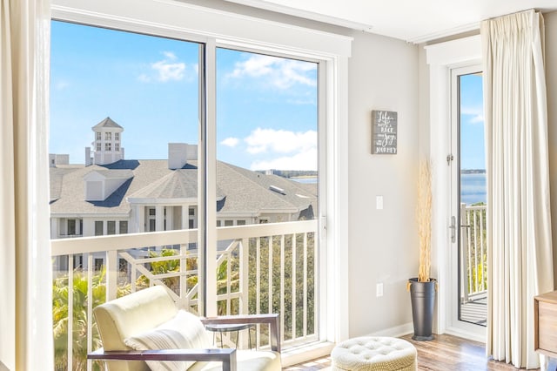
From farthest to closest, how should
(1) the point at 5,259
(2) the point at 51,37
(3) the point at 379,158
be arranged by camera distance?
(3) the point at 379,158
(2) the point at 51,37
(1) the point at 5,259

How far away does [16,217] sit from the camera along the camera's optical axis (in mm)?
2449

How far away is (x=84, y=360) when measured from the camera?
9.87 ft

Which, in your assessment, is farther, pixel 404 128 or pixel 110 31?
pixel 404 128

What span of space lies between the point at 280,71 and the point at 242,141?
0.63 metres

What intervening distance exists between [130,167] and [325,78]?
5.64 feet

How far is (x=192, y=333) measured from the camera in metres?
2.68

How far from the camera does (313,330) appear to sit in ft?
13.3

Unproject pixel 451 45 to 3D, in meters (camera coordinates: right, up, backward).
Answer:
(1.43, 1.16, -4.27)

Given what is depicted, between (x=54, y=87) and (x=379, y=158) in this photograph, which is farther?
(x=379, y=158)

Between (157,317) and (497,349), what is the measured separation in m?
2.52

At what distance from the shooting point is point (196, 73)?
3.37 metres

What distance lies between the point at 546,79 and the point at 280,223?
7.02 ft

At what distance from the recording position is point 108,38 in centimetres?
303

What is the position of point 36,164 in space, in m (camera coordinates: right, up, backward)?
(-1.20, 0.11, -2.56)

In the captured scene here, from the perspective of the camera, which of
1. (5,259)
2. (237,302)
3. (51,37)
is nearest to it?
(5,259)

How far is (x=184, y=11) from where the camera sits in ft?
10.5

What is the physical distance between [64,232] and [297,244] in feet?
5.57

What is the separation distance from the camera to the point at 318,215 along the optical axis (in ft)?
13.2

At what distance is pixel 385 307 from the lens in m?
4.36

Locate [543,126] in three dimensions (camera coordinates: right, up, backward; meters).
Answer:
(1.80, 0.40, -3.50)

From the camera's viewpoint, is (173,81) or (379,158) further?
(379,158)

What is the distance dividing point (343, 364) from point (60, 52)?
233 centimetres
